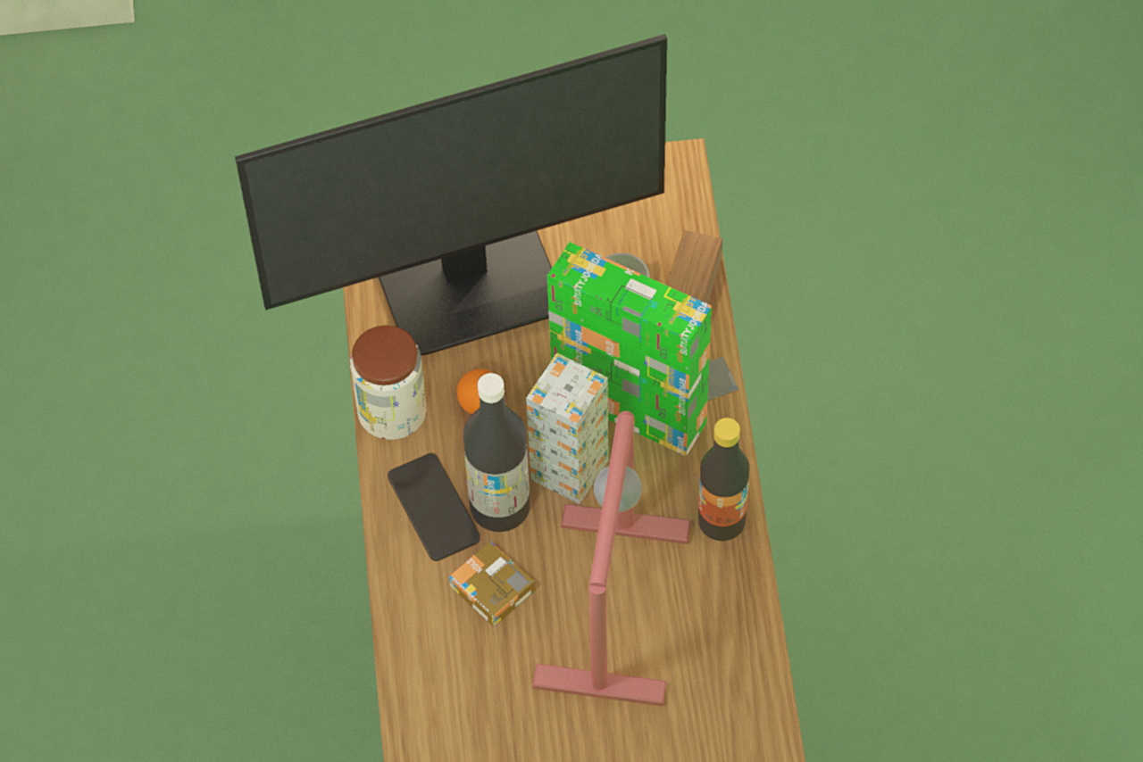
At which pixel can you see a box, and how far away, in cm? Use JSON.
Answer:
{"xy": [634, 343], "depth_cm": 366.7}

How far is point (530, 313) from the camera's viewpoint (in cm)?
393.8

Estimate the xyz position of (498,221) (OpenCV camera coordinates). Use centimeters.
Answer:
(-9.3, -20.4, 386.1)

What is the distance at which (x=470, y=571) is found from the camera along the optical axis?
3.73 m

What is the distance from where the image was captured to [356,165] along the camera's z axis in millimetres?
3654

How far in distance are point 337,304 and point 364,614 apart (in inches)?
21.55

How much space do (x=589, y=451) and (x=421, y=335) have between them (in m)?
0.32

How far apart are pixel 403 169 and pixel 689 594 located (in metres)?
0.63

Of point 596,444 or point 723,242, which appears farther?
point 723,242

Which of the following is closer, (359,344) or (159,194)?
(359,344)

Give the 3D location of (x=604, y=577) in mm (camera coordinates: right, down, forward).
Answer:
(38, 224, 3440)

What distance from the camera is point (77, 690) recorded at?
174.72 inches

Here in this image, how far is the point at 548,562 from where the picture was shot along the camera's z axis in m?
3.76

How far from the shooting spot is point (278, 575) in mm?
4529

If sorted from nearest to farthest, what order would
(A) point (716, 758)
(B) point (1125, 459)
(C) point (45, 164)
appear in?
1. (A) point (716, 758)
2. (B) point (1125, 459)
3. (C) point (45, 164)

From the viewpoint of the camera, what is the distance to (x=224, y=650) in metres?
4.47

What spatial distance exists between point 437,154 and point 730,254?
1.19m

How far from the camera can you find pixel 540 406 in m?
3.64
